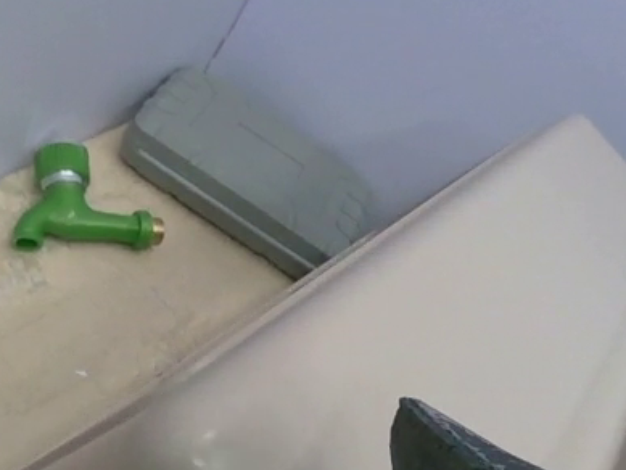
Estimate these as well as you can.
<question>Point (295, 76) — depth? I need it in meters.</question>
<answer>0.629 meters.</answer>
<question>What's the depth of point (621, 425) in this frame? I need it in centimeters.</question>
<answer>26.8 centimeters.</answer>
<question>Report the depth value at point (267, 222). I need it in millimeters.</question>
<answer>538 millimeters.</answer>
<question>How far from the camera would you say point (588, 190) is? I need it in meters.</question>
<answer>0.376 meters.</answer>
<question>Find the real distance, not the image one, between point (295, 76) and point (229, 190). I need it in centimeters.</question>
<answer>15.2 centimeters.</answer>
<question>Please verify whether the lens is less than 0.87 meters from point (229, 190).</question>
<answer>Yes.</answer>
